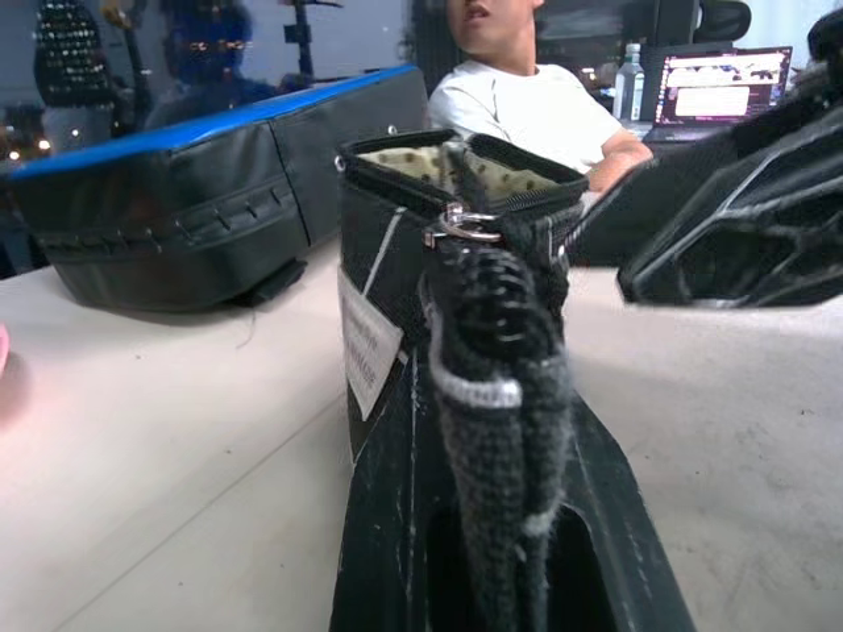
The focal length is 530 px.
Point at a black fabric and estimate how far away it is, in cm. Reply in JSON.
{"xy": [177, 229], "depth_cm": 34.0}
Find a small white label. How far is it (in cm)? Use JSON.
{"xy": [370, 336], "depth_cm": 13.3}
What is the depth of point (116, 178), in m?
0.333
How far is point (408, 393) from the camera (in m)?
0.074
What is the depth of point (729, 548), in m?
0.167
